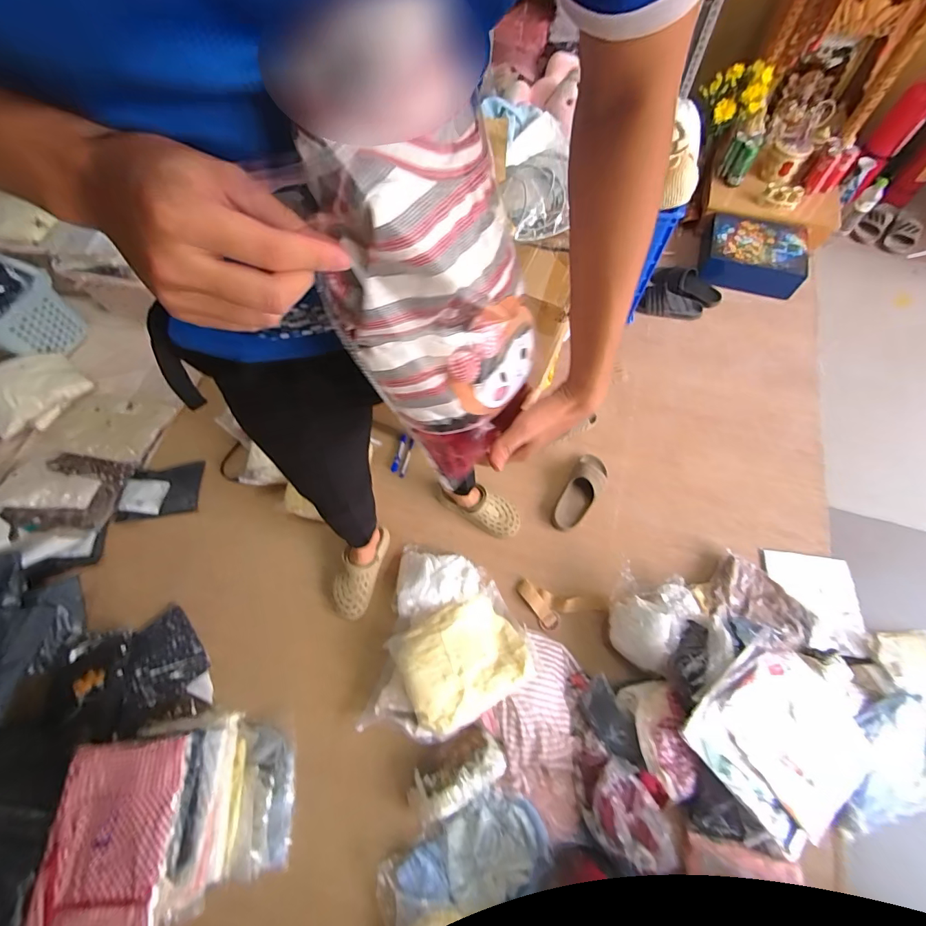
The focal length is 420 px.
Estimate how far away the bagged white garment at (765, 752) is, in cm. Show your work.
Edges: (724, 672), (842, 810)
Physical span parallel to the image plane ≈ 37.2 cm
Apparent span = sqrt((842 - 724)^2 + (810 - 672)^2) = 182 px
Distance from the camera = focal length * physical span / apparent span = 420 * 37.2 / 182 = 85.8 cm
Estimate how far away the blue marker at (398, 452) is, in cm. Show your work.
Edges: (406, 435), (394, 473)
Physical span parallel to the image plane ≈ 12.7 cm
Apparent span = sqrt((406 - 394)^2 + (473 - 435)^2) = 40 px
Distance from the camera = focal length * physical span / apparent span = 420 * 12.7 / 40 = 133.3 cm
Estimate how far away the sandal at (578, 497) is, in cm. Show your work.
Edges: (598, 457), (561, 531)
Physical span parallel to the image plane ≈ 24.5 cm
Apparent span = sqrt((598 - 561)^2 + (531 - 457)^2) = 83 px
Distance from the camera = focal length * physical span / apparent span = 420 * 24.5 / 83 = 124.0 cm
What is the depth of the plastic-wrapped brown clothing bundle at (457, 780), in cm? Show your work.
Edges: (410, 804), (498, 743)
Physical span parallel to the image plane ≈ 24.3 cm
Apparent span = sqrt((498 - 410)^2 + (804 - 743)^2) = 107 px
Distance from the camera = focal length * physical span / apparent span = 420 * 24.3 / 107 = 95.4 cm
